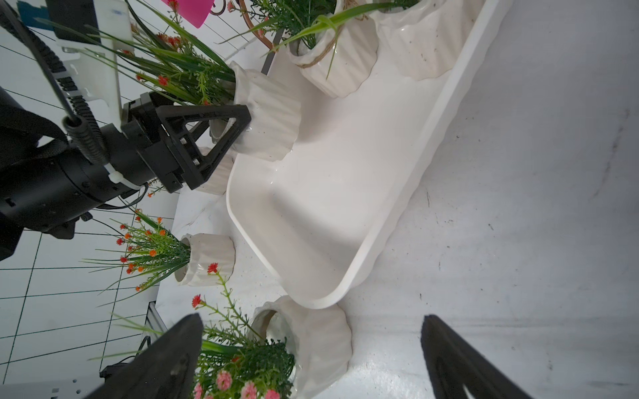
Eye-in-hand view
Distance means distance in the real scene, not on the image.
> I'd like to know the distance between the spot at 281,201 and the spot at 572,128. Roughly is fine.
31 cm.
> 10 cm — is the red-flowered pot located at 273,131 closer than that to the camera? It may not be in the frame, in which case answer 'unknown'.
No.
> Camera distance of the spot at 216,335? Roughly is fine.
18 cm.
